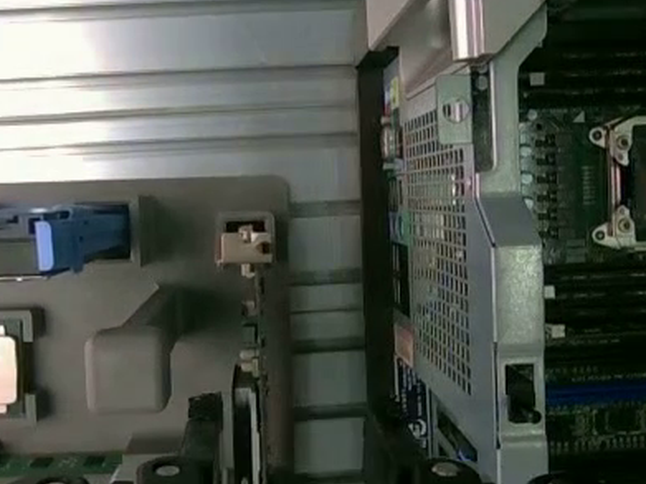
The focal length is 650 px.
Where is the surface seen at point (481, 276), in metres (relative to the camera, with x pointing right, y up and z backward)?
(0.054, -0.012, -0.229)

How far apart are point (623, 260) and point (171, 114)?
270 millimetres

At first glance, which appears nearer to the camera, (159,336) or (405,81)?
(159,336)

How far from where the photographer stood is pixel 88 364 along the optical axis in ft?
0.756

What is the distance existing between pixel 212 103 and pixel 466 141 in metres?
0.187

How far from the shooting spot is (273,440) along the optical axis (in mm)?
381

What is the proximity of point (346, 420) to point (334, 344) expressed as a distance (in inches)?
1.80

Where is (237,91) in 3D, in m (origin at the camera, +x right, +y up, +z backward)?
(-0.050, 0.087, -0.372)

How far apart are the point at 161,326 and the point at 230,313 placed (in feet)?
0.334

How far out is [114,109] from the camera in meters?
0.365

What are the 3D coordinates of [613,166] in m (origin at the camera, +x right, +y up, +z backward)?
(0.161, 0.043, -0.374)

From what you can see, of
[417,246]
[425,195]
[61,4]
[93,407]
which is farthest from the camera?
[61,4]

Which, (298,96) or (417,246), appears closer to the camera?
(417,246)

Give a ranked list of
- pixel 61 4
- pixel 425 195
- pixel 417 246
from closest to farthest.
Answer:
pixel 425 195, pixel 417 246, pixel 61 4

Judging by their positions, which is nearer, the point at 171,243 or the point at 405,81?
the point at 405,81

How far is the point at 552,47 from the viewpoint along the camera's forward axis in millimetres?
363

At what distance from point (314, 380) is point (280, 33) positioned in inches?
8.03

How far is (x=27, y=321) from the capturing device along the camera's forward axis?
34.9cm

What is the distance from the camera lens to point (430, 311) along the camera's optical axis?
29.9 cm

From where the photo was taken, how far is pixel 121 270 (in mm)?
364

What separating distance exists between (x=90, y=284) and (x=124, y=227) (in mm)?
60

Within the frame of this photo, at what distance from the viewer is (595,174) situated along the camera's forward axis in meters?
0.376

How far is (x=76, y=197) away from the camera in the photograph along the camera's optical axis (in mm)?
361
